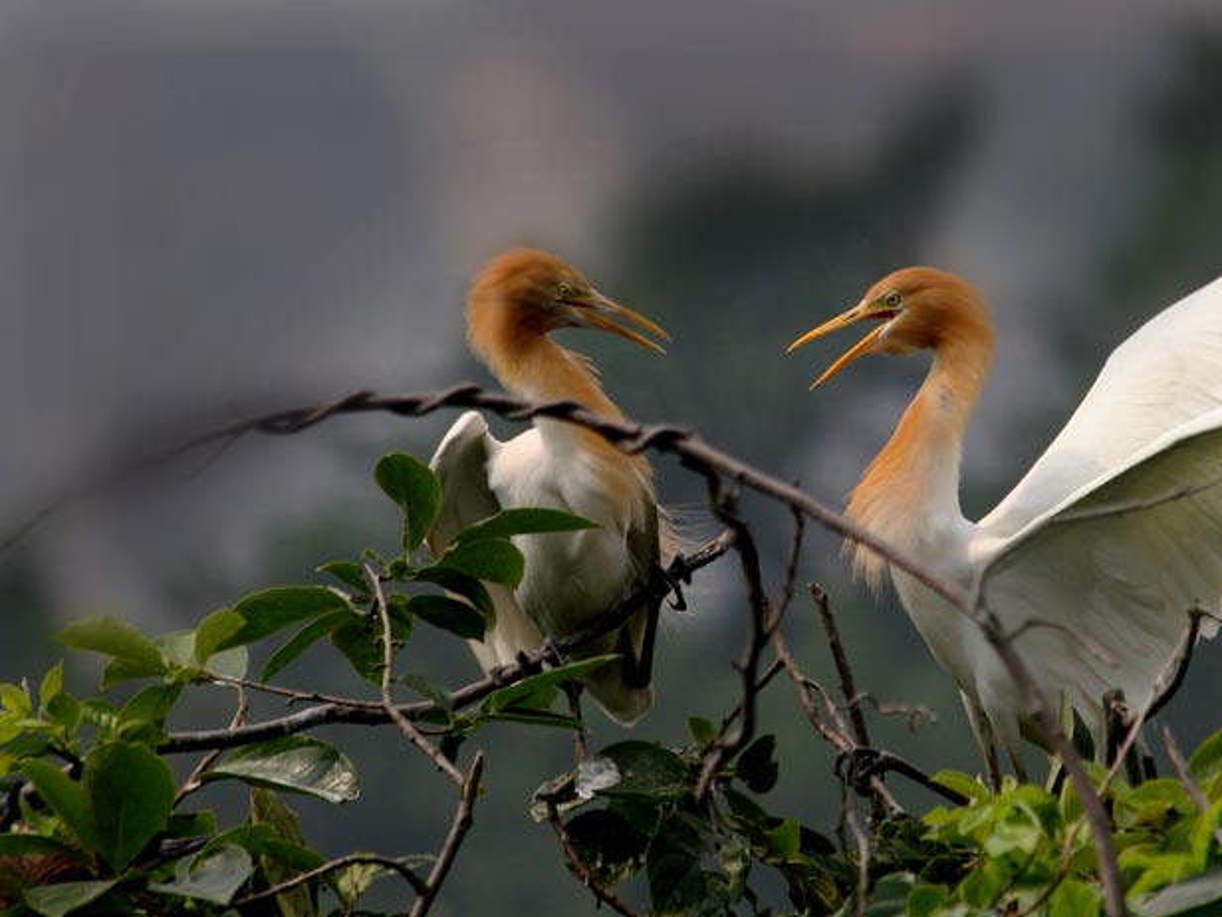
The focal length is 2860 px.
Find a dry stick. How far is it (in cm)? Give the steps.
Pixel: (457, 699)
Edges: (163, 751), (731, 544)
Apparent size = sqrt((731 - 163)^2 + (751 - 544)^2) = 605 px
True size ≈ 33.9 cm
Distance = focal length * true size / apparent size = 2860 * 33.9 / 605 = 160.3 cm
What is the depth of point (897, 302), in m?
2.472
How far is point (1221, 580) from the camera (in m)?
1.993
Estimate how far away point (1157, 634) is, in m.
2.081
